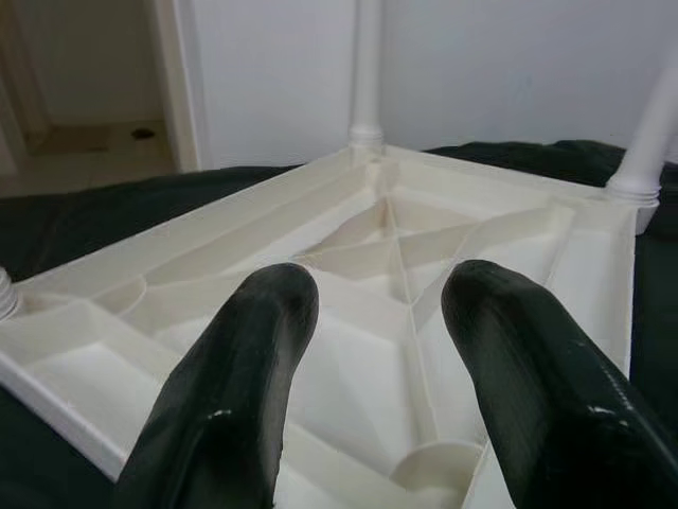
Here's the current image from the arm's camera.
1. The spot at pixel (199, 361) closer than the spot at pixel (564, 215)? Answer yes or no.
Yes.
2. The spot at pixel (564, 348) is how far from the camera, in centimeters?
6.6 centimeters.
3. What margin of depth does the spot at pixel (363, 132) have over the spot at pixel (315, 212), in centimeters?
14.4 centimeters.
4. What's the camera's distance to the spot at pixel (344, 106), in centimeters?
60.5 centimeters.
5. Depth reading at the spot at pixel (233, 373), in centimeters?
6.2 centimeters.
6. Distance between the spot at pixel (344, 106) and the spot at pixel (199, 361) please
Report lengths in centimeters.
58.4 centimeters.
